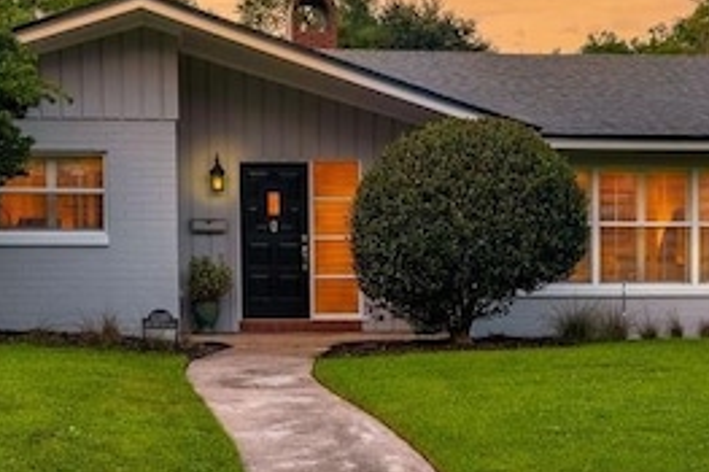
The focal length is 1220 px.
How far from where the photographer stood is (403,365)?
1306 centimetres

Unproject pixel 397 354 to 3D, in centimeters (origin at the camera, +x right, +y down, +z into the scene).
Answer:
(51, 134, 1420)

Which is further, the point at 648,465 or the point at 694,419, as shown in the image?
the point at 694,419

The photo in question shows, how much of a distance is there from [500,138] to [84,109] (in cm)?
545

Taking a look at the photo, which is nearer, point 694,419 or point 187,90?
point 694,419

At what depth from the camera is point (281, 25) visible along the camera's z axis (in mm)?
53514

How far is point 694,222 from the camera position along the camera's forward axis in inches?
676

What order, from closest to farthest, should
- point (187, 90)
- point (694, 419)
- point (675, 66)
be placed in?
point (694, 419), point (187, 90), point (675, 66)

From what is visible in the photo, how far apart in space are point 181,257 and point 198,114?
76.8 inches

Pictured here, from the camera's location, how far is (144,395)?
1099cm

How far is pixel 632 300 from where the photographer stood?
17114mm

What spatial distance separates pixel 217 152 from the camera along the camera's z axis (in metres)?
17.0

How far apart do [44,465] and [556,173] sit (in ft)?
26.0

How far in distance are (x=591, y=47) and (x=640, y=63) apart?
27.6 m

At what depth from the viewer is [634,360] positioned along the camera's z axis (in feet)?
42.2

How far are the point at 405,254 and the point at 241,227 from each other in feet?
12.3

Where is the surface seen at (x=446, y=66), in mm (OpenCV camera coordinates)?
(1529, -2833, 20193)

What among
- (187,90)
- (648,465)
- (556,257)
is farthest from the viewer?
(187,90)

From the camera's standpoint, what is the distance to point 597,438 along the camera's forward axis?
28.1 ft

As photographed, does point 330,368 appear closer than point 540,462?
No

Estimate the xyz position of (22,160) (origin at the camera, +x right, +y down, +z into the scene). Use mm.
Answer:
(-3894, -913, 14759)

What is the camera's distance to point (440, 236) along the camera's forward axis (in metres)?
13.9

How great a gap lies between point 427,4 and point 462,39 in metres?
4.80
